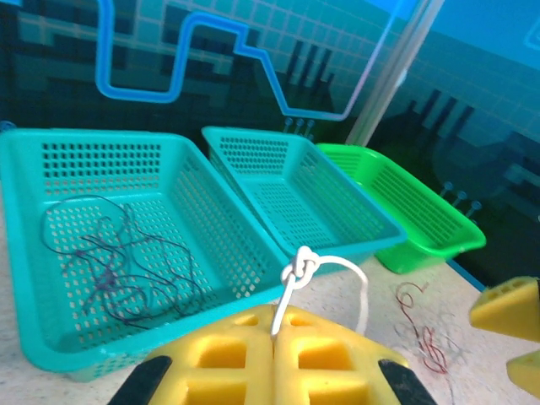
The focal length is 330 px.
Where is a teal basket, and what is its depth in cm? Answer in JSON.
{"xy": [156, 173], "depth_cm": 56.1}
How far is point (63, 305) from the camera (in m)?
0.36
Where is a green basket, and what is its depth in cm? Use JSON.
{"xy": [441, 232], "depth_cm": 74.8}
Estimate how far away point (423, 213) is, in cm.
78.3
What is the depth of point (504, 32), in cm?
65.5
